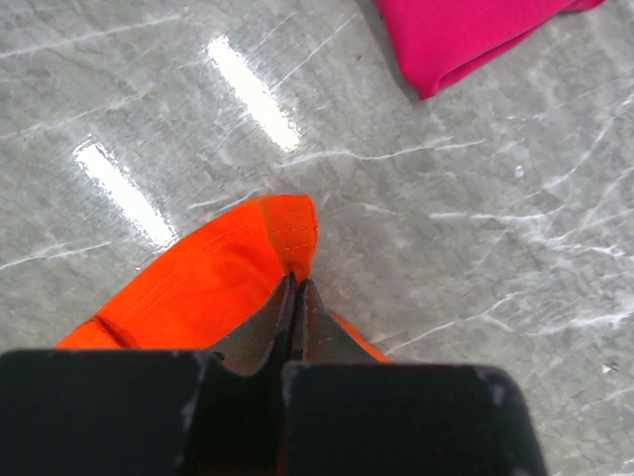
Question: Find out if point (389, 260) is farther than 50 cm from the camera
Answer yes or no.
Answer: No

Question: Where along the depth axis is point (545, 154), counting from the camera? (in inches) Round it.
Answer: Its depth is about 10 in.

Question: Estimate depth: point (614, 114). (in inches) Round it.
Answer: 10 in, roughly.

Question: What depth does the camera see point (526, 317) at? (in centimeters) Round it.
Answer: Looks like 28 cm.

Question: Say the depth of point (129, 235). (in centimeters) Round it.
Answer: 22 cm.

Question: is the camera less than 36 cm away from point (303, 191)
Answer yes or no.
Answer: Yes

